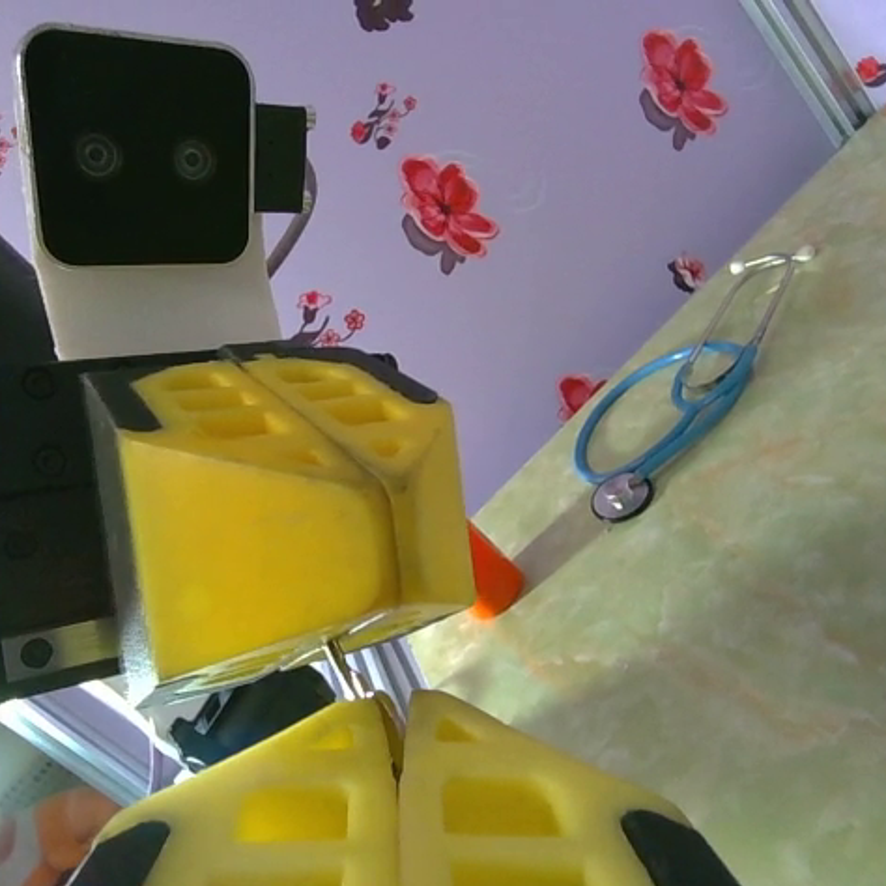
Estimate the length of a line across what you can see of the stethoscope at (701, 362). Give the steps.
Real span: about 26.8 cm
Opposite edges: (594, 487), (802, 246)
Span in the image = sqrt((802 - 594)^2 + (487 - 246)^2) = 318 px
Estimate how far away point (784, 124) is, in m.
0.765
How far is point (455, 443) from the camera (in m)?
0.108
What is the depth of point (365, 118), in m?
0.692
